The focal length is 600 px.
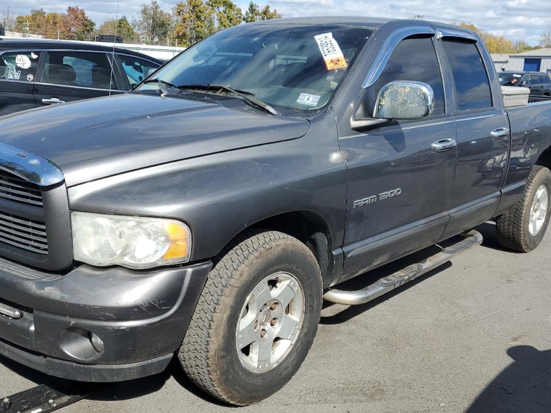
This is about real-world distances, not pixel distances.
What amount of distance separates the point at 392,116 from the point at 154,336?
1764 millimetres

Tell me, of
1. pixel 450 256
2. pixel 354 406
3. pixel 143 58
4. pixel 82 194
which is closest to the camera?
pixel 82 194

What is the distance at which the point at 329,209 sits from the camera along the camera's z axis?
10.3ft

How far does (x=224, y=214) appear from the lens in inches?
102

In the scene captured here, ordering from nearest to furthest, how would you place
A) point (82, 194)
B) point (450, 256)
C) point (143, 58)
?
1. point (82, 194)
2. point (450, 256)
3. point (143, 58)

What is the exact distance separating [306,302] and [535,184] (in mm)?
3316

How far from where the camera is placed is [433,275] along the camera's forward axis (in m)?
5.15

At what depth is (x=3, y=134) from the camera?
9.34ft

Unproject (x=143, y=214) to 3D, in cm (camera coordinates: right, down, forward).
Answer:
(-53, 3, 241)

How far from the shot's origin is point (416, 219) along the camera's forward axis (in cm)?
389

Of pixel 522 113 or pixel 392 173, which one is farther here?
pixel 522 113

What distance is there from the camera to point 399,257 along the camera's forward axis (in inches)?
158

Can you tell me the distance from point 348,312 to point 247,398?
150 centimetres

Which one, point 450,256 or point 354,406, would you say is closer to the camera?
point 354,406

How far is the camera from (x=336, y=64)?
3.52 metres

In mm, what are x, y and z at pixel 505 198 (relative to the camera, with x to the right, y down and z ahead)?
(1929, -65, 5044)

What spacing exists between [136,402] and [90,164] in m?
1.31

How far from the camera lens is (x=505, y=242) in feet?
18.9

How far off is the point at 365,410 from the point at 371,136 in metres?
1.48

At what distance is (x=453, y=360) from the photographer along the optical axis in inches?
143

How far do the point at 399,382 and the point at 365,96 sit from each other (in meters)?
1.62

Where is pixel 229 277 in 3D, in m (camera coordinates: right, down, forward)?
(-0.20, 0.31, 2.65)

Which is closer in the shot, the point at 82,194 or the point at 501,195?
the point at 82,194
